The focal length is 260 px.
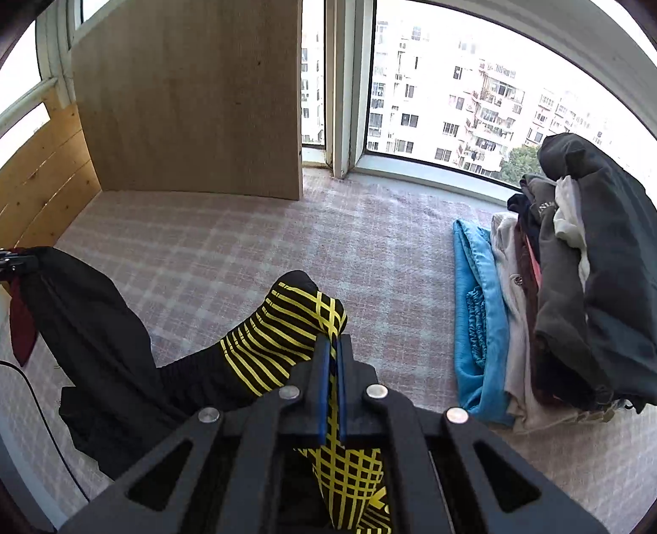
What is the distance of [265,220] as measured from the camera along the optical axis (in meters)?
0.369

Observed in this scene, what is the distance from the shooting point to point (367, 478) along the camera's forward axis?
0.352ft

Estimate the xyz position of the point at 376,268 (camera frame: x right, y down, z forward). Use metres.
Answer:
(0.058, 0.002, 0.314)

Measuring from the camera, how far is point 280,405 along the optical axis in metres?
0.070

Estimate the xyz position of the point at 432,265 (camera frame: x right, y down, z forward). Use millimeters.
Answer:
(132, -3, 315)

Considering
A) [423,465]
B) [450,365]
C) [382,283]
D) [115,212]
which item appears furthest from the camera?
[115,212]

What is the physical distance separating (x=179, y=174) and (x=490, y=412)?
0.567 meters

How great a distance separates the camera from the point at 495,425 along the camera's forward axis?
0.188 metres

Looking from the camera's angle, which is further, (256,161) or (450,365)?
(256,161)

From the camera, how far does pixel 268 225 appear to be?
36.4cm

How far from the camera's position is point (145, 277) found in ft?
1.017

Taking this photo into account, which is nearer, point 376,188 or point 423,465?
point 423,465

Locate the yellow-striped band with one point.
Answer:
[286,333]

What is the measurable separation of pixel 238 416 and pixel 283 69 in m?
0.346

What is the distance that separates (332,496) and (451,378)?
171mm

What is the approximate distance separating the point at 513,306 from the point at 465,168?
0.950ft

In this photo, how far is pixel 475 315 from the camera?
0.827 ft

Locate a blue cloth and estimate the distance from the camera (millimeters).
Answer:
[477, 312], 249 millimeters

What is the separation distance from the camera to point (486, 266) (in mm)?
261
